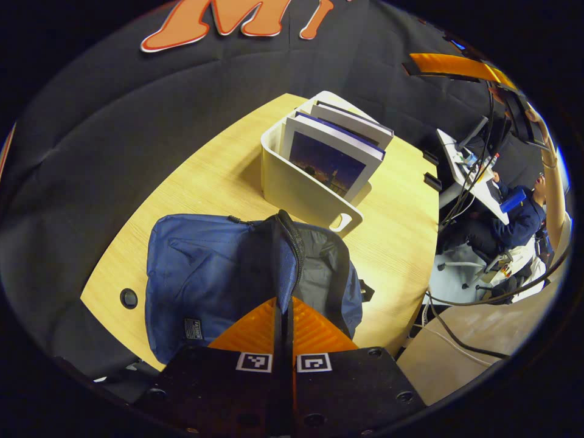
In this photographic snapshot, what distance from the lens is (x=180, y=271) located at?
260 millimetres

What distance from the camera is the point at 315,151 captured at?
306 mm

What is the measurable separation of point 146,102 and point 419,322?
0.84 metres

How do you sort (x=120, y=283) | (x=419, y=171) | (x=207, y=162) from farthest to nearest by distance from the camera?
(x=419, y=171)
(x=207, y=162)
(x=120, y=283)

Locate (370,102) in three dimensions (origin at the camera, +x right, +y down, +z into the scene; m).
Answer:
(0.529, -0.860, 0.981)

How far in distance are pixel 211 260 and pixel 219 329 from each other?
0.423ft

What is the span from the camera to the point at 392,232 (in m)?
0.48

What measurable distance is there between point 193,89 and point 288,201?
0.36 m

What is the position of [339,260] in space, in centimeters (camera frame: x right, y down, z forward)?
(9.8, 9.5, 38.1)

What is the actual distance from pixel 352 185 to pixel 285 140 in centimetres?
14.8

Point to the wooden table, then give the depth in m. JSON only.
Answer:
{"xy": [207, 177], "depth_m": 0.470}

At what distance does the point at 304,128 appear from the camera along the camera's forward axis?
27.6 cm

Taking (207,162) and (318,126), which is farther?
(207,162)

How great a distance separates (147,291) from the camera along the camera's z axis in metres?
0.22

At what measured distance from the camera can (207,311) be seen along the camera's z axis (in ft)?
0.81

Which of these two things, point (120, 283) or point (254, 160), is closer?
point (120, 283)

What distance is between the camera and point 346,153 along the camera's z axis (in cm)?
27.7

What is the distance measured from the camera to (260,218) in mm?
446

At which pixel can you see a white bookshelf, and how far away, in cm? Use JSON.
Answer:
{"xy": [303, 194], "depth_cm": 37.1}
